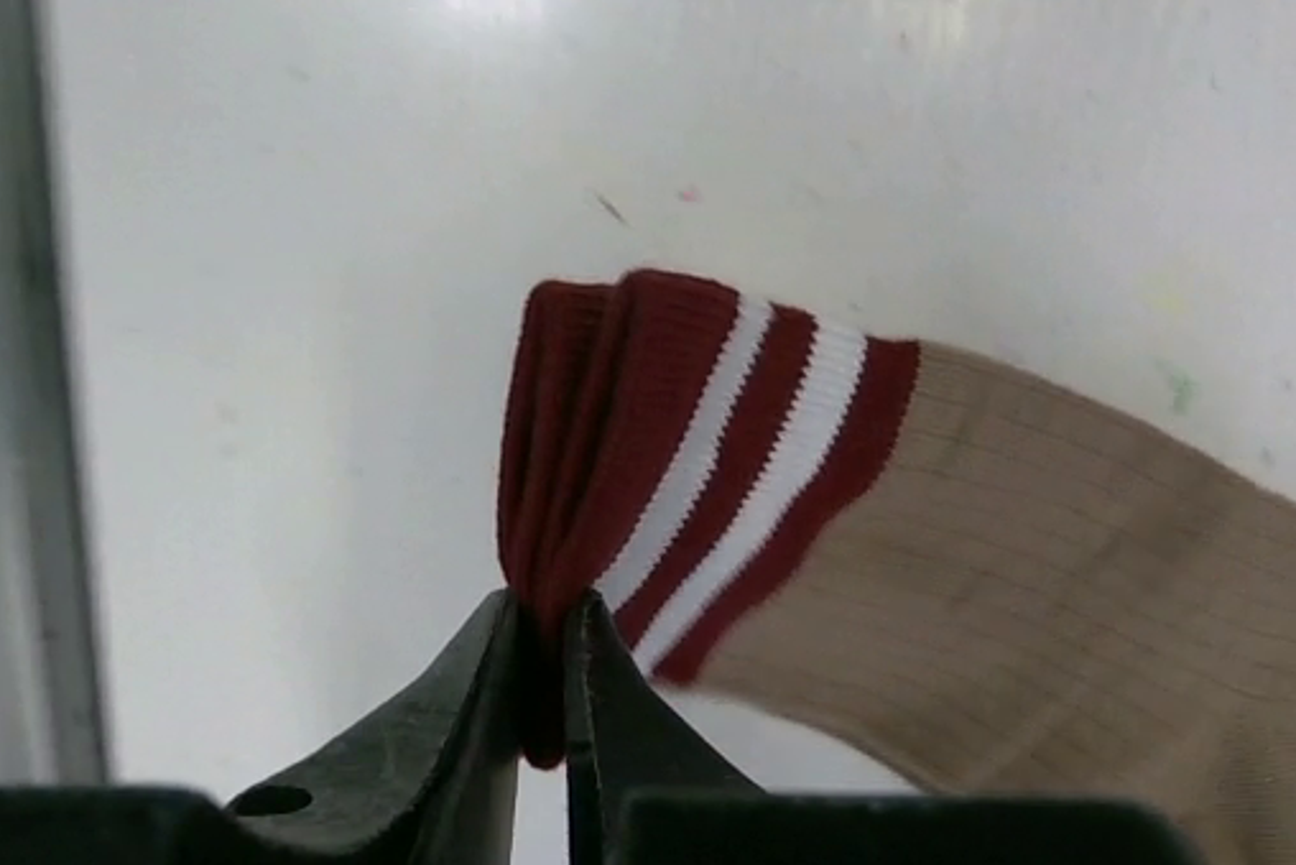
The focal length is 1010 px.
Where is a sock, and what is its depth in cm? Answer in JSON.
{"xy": [904, 547], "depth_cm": 18.3}
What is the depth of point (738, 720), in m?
0.210
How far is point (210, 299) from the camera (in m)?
0.202
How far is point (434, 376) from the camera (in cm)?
19.9
